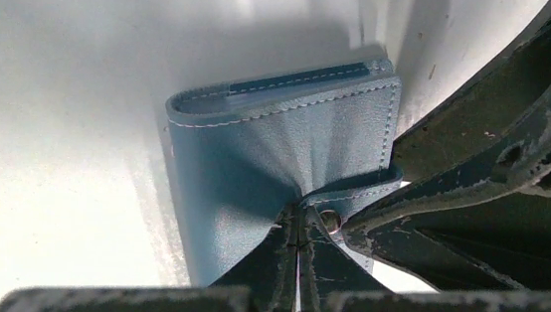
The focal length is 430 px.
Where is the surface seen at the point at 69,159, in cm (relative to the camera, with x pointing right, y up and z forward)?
(-5.8, -0.1, 12.5)

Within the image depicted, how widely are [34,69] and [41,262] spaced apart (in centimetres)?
6.5

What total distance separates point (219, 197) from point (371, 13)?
2.99 inches

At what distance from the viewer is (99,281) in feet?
0.503

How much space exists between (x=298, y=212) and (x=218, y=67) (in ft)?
0.169

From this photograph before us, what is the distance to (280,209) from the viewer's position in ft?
0.484

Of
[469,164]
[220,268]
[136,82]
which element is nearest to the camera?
[469,164]

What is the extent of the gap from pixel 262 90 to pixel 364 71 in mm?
36

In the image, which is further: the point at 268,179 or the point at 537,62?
the point at 268,179

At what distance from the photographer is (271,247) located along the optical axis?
10.3cm

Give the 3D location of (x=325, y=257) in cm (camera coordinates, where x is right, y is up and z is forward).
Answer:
(1.2, -2.3, 9.6)

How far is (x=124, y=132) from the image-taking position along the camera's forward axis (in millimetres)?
127

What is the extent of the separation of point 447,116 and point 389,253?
50 millimetres

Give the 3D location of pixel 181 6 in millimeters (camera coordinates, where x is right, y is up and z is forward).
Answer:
(-24, 39, 114)

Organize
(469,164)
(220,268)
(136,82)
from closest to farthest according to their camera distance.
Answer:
(469,164), (136,82), (220,268)

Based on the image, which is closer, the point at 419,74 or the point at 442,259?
the point at 442,259

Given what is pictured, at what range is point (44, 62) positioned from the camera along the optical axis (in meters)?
0.110

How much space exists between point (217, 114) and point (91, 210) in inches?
2.07

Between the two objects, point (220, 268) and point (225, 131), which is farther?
point (220, 268)

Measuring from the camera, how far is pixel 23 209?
12.8 cm

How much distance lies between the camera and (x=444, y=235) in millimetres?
120

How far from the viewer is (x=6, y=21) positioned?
10.2 cm

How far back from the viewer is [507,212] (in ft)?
0.331
